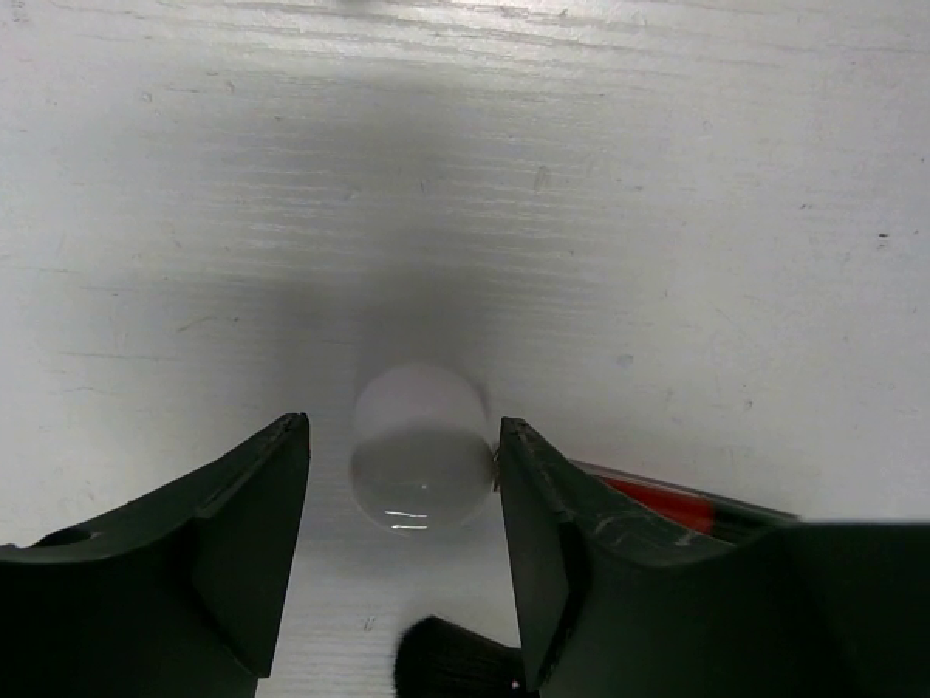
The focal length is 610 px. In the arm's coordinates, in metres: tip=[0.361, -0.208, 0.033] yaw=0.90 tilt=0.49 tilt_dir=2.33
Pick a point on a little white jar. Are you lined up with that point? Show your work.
Little white jar: pixel (420, 448)
Going straight down, the gripper lands at: (401, 429)
Gap right in the picture ≈ 0.004 m
Gap up in the picture ≈ -0.002 m
Picture right, in the arm's axes = (cos(yaw), sin(yaw)) = (cos(0.90), sin(0.90)) = (0.622, 0.783)
Picture up, in the arm's axes = (-sin(yaw), cos(yaw)) = (-0.783, 0.622)
Move = gap right × picture right + gap up × picture up = 0.004 × (0.622, 0.783) + (-0.002) × (-0.783, 0.622) = (0.004, 0.002) m
Goal = tip + move = (0.361, -0.208) + (0.004, 0.002) = (0.365, -0.206) m
Length of the move = √(0.004² + 0.002²) = 0.004 m
Lined up (within 0.02 m)? 0.004 < 0.02, so yes
